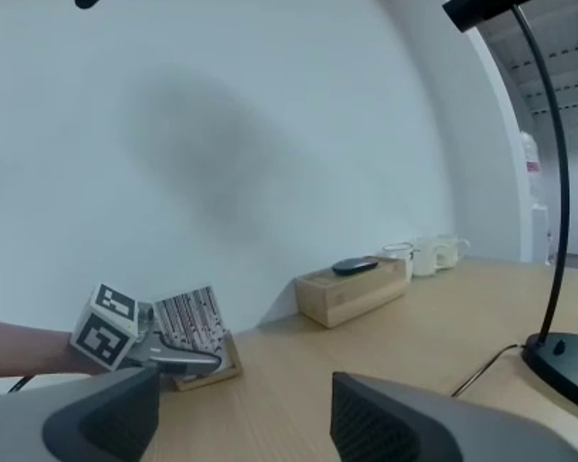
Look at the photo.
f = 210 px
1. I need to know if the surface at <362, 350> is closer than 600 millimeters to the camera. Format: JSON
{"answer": true}
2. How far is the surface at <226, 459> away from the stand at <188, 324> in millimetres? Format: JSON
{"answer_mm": 157}
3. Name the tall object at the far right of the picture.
It is a black desk lamp with a thin curved neck and a round base.
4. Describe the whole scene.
A light wood surface stands against a plain pale wall, with a wooden box, some white mugs and a black lamp on it. On the left, an arm reaches in with a gloved hand and a cube bearing black-and-white markers, next to a patterned panel in a wooden base. Two dark gripper fingers show along the bottom edge.
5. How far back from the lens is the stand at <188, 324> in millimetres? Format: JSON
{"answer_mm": 226}
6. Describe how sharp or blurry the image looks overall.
The image is somewhat soft, with little fine detail.
